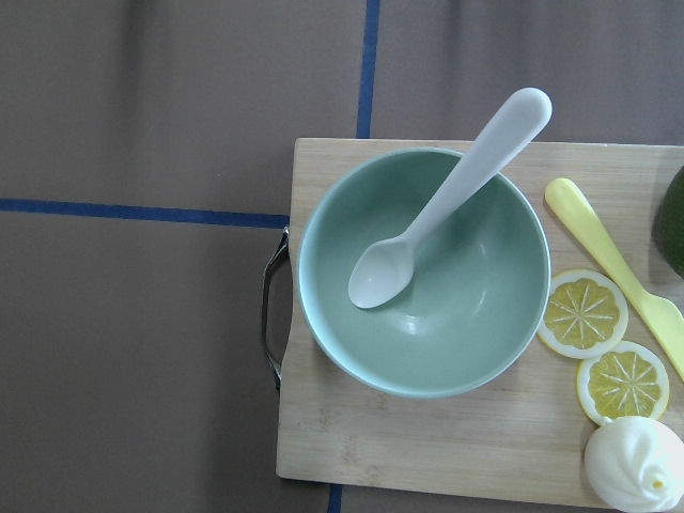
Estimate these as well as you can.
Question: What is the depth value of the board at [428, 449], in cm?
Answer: 33.6 cm

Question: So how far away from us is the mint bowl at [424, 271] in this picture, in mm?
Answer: 319 mm

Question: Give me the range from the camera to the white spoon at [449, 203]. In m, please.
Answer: 0.272 m

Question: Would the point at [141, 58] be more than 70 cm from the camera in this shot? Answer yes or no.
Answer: No

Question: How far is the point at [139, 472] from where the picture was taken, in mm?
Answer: 369 mm

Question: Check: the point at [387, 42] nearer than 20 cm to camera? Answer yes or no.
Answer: No

